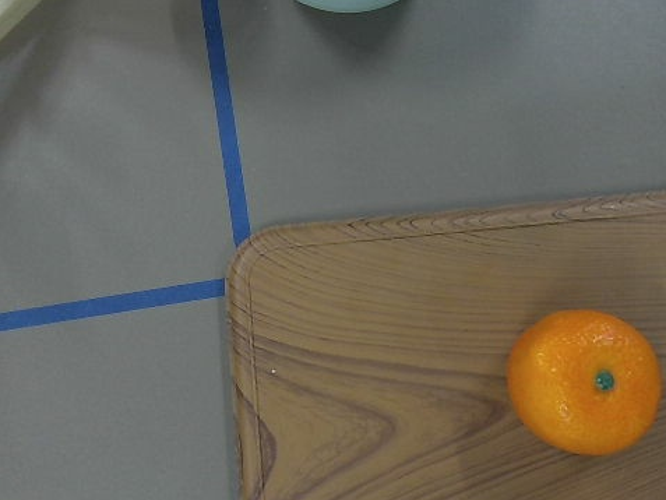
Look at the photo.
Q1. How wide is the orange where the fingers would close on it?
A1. 2.8 inches

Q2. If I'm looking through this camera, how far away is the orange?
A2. 11.9 inches

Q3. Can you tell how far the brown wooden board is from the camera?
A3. 13.4 inches

